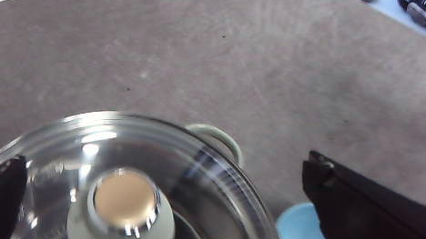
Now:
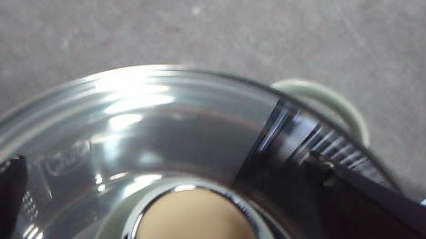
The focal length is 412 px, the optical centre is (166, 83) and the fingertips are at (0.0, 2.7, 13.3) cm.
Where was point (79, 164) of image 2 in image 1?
[55, 178]
